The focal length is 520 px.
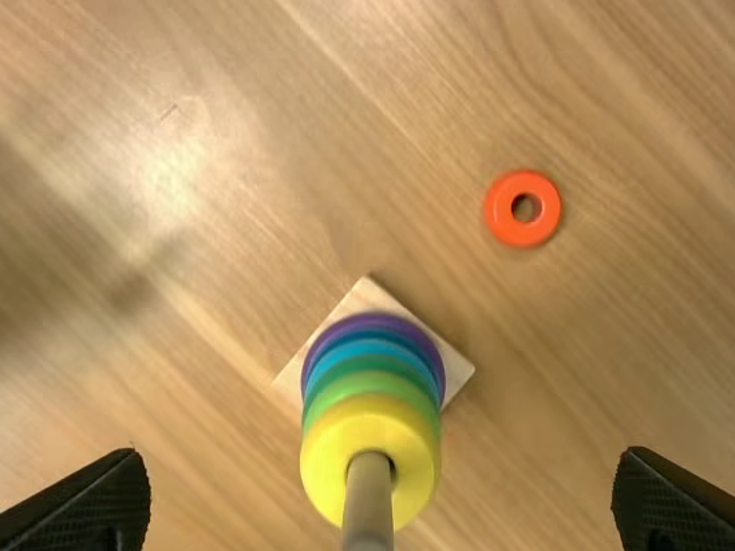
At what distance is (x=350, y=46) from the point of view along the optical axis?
0.968 ft

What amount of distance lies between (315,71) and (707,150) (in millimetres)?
231

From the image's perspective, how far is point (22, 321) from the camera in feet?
1.017

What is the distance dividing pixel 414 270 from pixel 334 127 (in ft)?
0.310

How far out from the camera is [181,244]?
12.03 inches

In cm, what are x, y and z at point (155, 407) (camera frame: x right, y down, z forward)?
(-12.8, 8.0, 31.4)

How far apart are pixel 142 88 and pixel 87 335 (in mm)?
148

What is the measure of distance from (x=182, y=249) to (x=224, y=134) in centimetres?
7.1

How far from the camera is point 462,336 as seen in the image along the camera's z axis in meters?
0.310

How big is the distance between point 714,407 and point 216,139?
1.118 ft

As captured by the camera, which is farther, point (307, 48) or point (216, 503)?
point (216, 503)

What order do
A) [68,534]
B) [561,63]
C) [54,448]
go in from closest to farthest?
[68,534] → [561,63] → [54,448]

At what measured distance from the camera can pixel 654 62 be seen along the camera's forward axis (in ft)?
0.963

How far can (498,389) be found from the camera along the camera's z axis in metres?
0.312

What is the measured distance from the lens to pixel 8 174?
0.993 feet

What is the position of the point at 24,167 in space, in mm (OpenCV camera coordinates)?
(-198, -62, 302)

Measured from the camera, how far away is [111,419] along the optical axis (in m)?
0.315

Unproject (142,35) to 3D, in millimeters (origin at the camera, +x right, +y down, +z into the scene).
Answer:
(-126, -135, 295)

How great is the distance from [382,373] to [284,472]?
0.153m

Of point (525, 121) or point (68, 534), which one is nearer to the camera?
point (68, 534)

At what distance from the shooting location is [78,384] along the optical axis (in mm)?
313

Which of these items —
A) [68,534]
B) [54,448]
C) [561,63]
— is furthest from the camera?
[54,448]
